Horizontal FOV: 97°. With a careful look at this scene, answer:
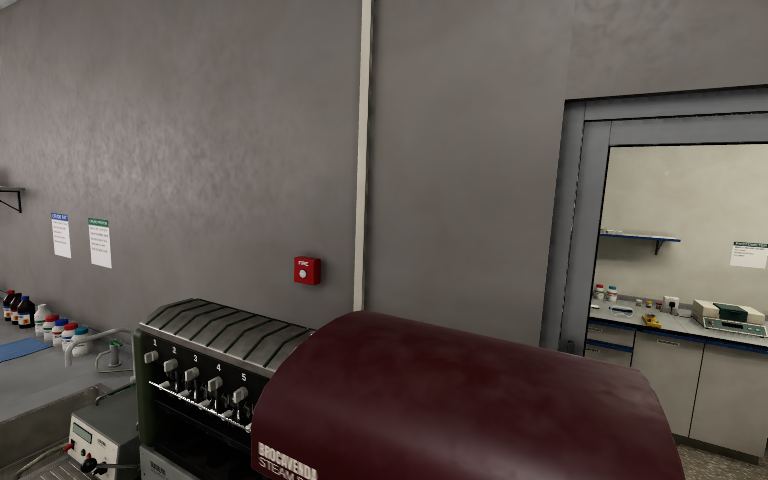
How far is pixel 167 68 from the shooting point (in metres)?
1.456

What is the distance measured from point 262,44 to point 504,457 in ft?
4.477

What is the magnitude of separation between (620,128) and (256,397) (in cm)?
100.9

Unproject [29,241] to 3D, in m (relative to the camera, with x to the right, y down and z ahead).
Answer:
(-2.363, 0.010, 2.286)

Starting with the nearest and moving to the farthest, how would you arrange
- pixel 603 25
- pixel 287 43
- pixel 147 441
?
1. pixel 603 25
2. pixel 147 441
3. pixel 287 43

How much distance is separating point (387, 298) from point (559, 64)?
76.9 centimetres

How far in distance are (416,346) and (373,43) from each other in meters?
0.890

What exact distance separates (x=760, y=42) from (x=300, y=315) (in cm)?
135.2

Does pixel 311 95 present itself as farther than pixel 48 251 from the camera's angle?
No

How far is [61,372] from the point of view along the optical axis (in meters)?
1.615

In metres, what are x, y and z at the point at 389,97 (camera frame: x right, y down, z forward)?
(0.016, -0.419, 1.008)

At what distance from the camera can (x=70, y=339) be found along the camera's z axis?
180.9 centimetres

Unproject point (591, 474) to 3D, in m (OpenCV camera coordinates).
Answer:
(0.203, 0.229, 0.335)

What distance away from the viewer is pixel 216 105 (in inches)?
52.87

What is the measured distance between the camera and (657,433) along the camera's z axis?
36.6 centimetres

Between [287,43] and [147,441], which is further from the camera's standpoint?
[287,43]

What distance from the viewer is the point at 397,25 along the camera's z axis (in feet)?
3.198

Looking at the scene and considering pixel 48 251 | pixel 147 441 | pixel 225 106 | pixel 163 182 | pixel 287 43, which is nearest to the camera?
pixel 147 441

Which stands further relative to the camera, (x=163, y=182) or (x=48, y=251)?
(x=48, y=251)

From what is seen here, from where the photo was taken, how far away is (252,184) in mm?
1297

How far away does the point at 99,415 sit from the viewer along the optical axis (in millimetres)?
1099

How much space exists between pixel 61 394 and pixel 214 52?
1.552 meters

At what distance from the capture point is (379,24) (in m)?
0.999
